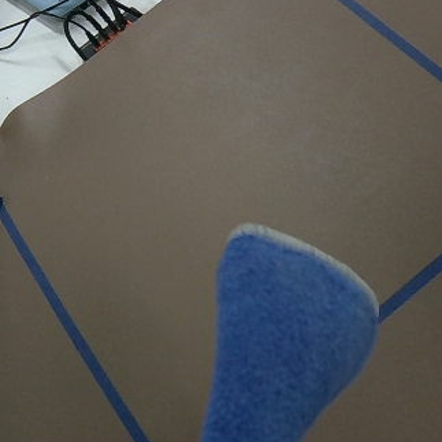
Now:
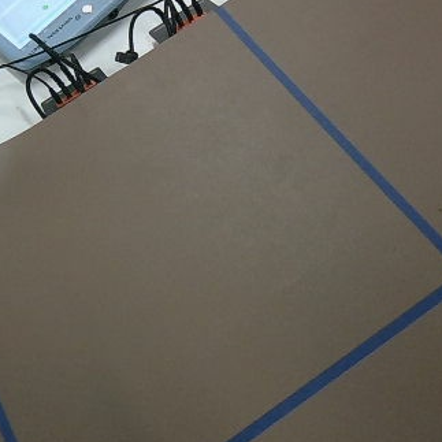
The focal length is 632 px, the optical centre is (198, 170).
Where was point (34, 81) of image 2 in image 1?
[72, 25]
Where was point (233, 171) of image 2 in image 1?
[293, 90]
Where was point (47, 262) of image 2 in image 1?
[112, 199]
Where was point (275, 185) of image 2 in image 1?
[340, 98]
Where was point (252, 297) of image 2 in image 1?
[329, 212]
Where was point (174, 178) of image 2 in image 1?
[232, 103]
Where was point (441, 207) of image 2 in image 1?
out of view
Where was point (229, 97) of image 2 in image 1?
[279, 16]
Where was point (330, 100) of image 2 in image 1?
[387, 7]
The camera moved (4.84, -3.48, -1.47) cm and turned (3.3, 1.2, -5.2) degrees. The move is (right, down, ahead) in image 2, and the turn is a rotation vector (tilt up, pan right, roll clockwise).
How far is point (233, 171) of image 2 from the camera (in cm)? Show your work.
Same point in image 1: (293, 90)
Lens distortion: small
Corrected for the turn = (293, 90) rotated by (-3.3, -1.2, 5.2) degrees = (284, 135)
Parallax in x = 284 − 233 = 51 px
Pixels from centre = 284 − 198 = 86 px
Depth = (focal length × move right − pixels from centre × move ahead) ÷ parallax = (632 × 4.84 − 86 × (-1.47)) ÷ 51 = (3058.88 − (-126.42)) ÷ 51 = 3185.3 ÷ 51 = 62.5 cm
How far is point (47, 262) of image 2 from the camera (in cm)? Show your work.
Same point in image 1: (112, 199)
Lens distortion: small
Corrected for the turn = (112, 199) rotated by (-3.3, -1.2, 5.2) degrees = (94, 227)
Parallax in x = 94 − 47 = 47 px
Pixels from centre = 94 − 198 = -104 px
Depth = (focal length × move right − pixels from centre × move ahead) ÷ parallax = (632 × 4.84 − (-104) × (-1.47)) ÷ 47 = (3058.88 − 152.88) ÷ 47 = 2906 ÷ 47 = 61.8 cm
